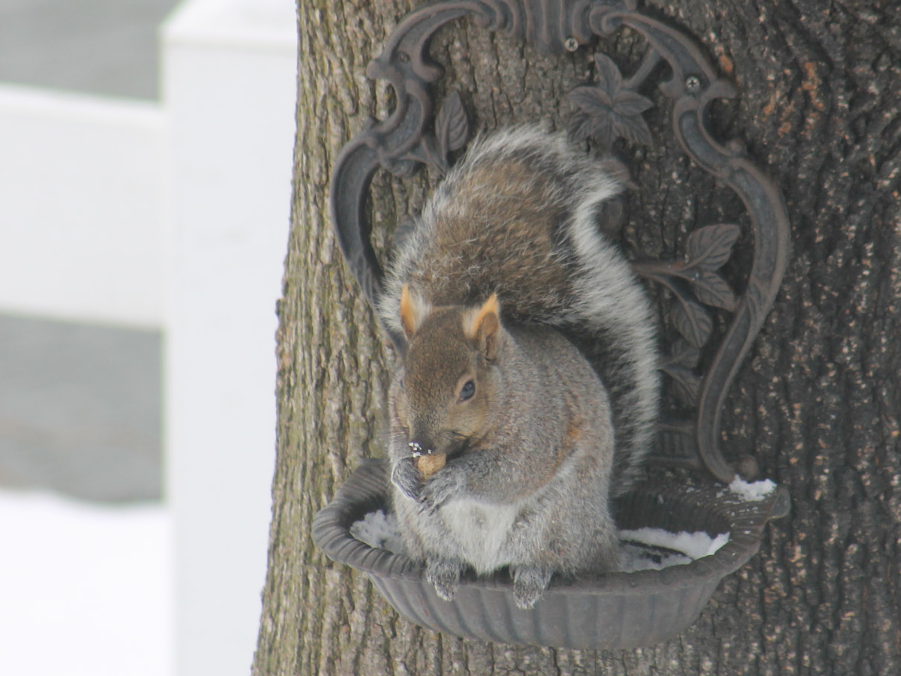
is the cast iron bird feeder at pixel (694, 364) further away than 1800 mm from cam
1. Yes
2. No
2. No

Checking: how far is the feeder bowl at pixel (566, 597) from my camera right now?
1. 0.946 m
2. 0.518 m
1. 0.946 m

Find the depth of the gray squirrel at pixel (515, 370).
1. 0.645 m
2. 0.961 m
2. 0.961 m

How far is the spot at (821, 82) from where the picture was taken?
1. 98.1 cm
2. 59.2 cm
1. 98.1 cm

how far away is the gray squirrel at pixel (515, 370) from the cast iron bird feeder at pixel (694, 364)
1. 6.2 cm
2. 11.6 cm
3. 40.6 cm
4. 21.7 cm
2. 11.6 cm

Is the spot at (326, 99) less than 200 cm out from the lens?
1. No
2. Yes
2. Yes

